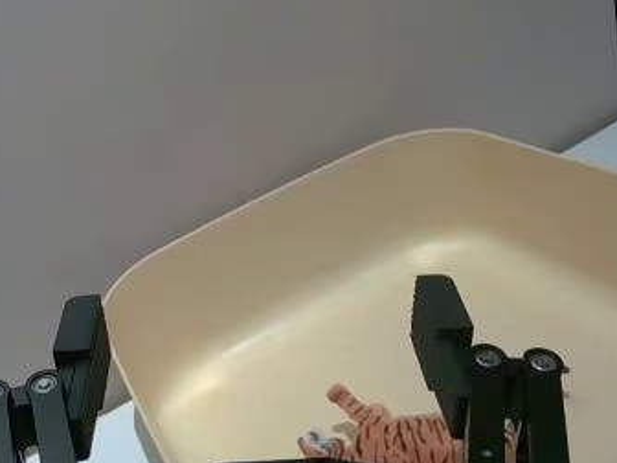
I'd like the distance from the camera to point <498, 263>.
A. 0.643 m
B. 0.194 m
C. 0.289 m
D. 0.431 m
D
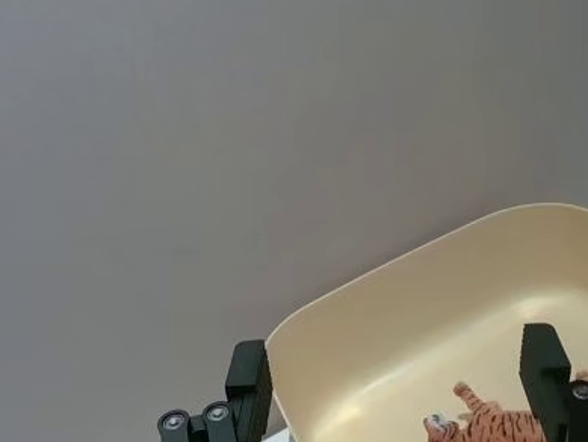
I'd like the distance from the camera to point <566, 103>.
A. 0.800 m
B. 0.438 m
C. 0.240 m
B
